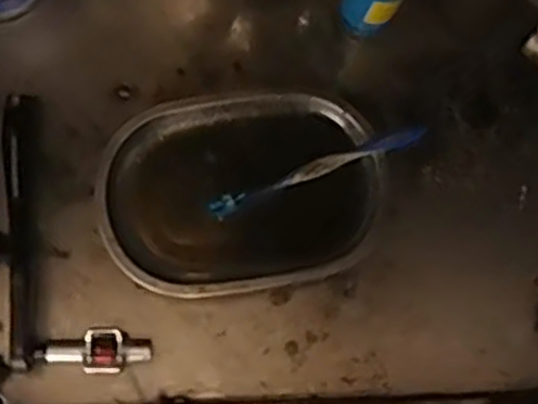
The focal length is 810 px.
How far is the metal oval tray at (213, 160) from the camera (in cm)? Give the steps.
Edge pixels: (95, 194), (385, 194)
Actual span across the line of sight ≈ 22.6 cm
Span in the image = 385 - 95 = 290 px
Depth = focal length × actual span / span in the image = 810 × 22.6 / 290 = 63.1 cm
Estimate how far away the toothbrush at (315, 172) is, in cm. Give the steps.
Edge pixels: (208, 212), (424, 126)
Actual span across the line of sight ≈ 18.2 cm
Span in the image = √((424 - 208)² + (212 - 126)²) = 232 px
Depth = focal length × actual span / span in the image = 810 × 18.2 / 232 = 63.5 cm
